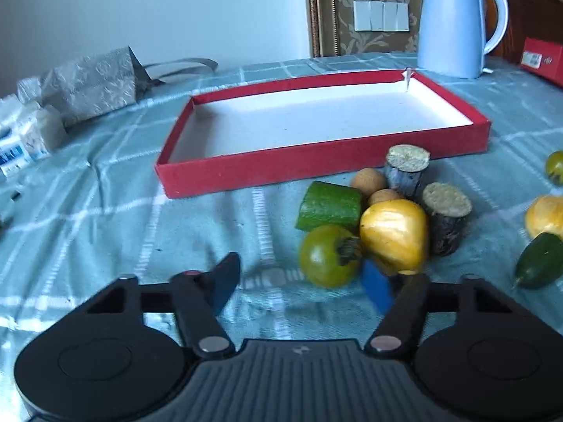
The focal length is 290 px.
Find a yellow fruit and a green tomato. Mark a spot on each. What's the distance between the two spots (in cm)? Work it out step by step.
Yellow fruit: at (548, 214), depth ≈ 14.8 cm
Green tomato: at (330, 254), depth ≈ 13.8 cm
Offset in the image plane ≈ 15.8 cm
Depth offset = 14.8 - 13.8 = 1.0 cm
Distance = √(offset in the image plane² + depth offset²) = √(15.8² + 1.0²) = 15.8 cm
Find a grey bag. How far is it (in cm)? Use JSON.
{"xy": [87, 87], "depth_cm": 43.4}
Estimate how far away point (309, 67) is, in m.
0.57
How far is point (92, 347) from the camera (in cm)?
4.8
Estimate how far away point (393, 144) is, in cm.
22.7
